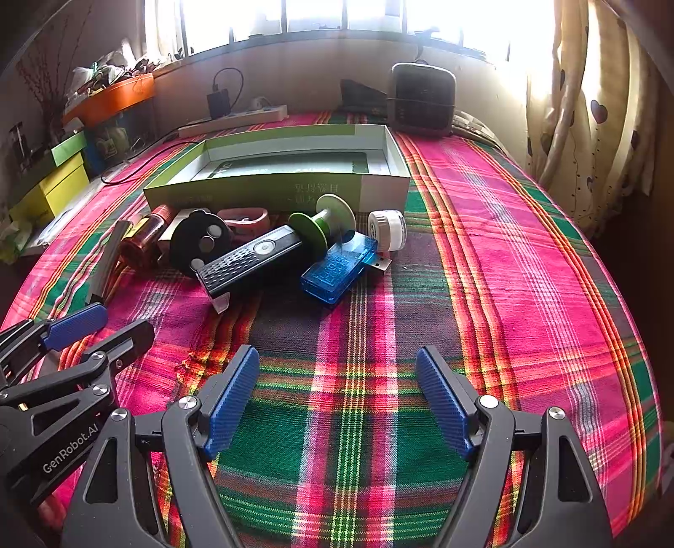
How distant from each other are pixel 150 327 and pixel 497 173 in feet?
1.381

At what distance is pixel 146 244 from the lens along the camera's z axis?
0.153 meters

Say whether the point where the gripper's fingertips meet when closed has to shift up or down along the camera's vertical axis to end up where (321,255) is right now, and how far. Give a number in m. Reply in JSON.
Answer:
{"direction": "up", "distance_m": 0.053}

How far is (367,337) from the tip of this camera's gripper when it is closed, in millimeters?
18

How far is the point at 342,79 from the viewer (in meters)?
0.462

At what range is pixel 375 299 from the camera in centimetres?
14.6

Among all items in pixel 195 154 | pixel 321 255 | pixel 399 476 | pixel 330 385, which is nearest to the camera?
pixel 399 476

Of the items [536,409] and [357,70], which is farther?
[357,70]

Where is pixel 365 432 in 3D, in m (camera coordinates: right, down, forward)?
(0.013, 0.064, 0.098)

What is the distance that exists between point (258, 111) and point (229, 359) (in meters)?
0.534

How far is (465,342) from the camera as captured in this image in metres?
0.125

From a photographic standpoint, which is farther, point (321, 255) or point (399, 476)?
point (321, 255)

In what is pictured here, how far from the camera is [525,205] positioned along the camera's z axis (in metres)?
0.232

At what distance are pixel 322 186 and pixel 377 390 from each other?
0.147m

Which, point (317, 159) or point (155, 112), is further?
point (155, 112)

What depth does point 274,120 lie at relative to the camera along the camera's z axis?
17.78 inches

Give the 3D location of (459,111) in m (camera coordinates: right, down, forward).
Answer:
(0.278, -0.384, 0.436)

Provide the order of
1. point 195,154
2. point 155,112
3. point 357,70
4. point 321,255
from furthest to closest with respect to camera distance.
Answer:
point 155,112, point 357,70, point 195,154, point 321,255

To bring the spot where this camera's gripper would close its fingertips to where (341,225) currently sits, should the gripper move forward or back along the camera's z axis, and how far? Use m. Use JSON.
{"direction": "forward", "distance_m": 0.035}

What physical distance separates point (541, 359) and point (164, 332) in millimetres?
227

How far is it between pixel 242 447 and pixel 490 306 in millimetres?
156

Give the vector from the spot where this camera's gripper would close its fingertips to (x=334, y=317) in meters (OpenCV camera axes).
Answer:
(-0.002, -0.018, 0.010)

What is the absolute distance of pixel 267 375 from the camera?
11.7 centimetres

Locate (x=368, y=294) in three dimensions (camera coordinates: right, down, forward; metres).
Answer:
(0.019, 0.006, 0.150)

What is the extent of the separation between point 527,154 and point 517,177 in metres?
0.237

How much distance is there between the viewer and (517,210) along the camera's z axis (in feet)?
0.730

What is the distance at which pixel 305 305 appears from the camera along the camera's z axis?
144mm
